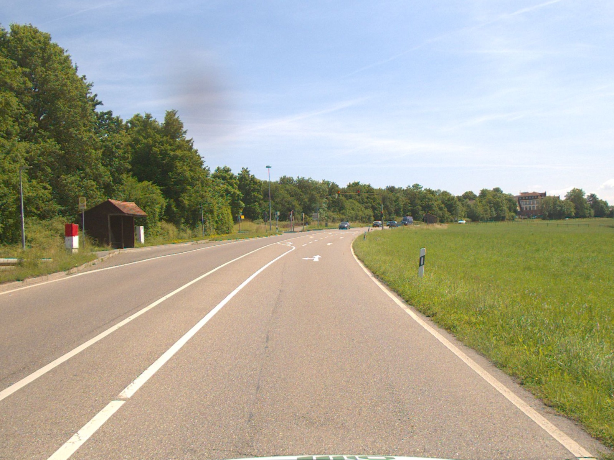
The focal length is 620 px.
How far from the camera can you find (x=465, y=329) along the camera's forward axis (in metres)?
8.86

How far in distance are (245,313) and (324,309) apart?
1451mm

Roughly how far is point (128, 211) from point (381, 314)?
110 feet

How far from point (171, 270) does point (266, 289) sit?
6564 millimetres

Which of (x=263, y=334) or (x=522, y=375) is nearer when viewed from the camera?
(x=522, y=375)

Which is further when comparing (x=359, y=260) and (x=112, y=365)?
(x=359, y=260)

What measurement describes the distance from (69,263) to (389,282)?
9.93 meters

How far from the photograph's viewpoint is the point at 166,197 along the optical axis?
61.3 metres

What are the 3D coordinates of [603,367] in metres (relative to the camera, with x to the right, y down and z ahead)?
(2.82, 1.25, 5.87)

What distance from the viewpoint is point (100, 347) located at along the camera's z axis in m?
7.70

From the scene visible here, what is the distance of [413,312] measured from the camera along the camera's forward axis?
10.9 metres

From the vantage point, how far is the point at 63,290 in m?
14.3

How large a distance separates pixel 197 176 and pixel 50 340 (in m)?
59.6

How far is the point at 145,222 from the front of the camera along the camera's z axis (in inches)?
1958

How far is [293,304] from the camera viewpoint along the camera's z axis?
12.0 meters

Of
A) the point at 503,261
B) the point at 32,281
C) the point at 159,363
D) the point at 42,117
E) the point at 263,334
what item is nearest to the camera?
the point at 159,363

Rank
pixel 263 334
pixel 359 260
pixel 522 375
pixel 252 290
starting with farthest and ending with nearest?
pixel 359 260 → pixel 252 290 → pixel 263 334 → pixel 522 375

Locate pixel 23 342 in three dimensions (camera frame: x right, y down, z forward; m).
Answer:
(-3.67, 1.39, 8.08)

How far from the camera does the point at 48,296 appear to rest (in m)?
13.1

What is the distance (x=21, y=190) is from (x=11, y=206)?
1020 mm

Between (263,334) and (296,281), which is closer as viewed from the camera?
(263,334)

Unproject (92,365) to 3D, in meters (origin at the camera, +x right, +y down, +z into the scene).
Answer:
(-2.27, 1.38, 6.61)

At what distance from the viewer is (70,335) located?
8.65 meters
